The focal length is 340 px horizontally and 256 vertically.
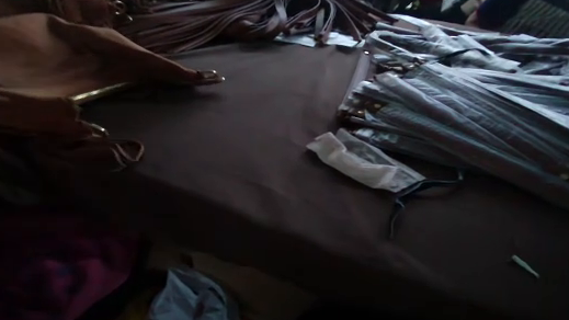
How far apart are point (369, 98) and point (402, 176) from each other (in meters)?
0.193

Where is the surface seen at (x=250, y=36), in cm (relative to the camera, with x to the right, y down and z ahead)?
(-7.6, -36.6, 77.9)

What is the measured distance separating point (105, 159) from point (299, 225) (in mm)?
263

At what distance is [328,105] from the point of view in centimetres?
58.4

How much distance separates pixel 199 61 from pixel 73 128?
36.8 cm

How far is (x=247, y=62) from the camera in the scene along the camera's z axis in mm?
700

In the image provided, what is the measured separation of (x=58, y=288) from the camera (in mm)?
502

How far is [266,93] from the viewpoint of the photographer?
60.5 centimetres

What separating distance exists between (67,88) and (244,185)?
318mm

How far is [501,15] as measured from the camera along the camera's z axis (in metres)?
1.272

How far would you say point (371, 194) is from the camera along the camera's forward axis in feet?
1.384

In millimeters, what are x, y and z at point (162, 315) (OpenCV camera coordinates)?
(-227, 385, 631)

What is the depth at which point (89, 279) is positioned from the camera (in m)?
0.537

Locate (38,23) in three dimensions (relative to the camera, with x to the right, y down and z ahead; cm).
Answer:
(-37.8, -27.7, 53.7)

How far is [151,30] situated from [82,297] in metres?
0.694

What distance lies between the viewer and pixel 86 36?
565 mm

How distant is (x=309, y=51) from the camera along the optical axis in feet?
2.517

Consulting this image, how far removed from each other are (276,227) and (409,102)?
1.096 feet
